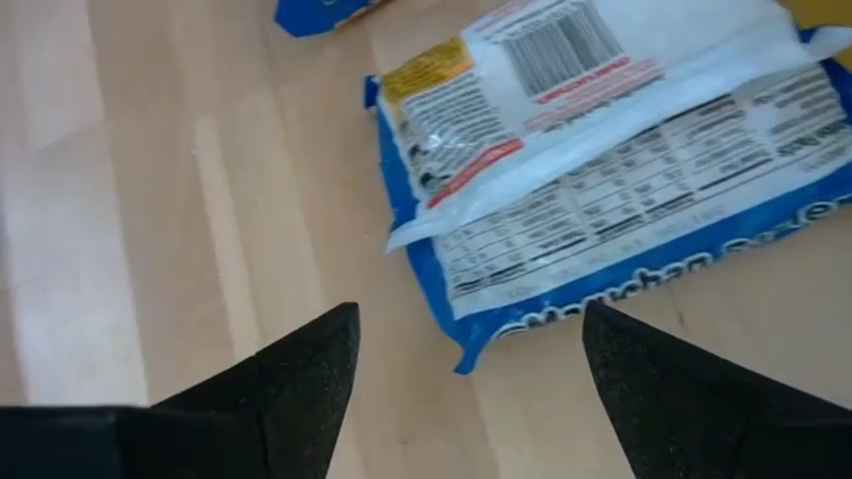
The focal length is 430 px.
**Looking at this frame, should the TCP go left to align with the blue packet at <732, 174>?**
no

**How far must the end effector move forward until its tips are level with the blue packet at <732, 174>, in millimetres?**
18

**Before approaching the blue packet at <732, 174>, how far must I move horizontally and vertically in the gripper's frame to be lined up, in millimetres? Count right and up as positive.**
[71, 34]

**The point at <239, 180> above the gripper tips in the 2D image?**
yes

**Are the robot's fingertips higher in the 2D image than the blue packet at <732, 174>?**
no

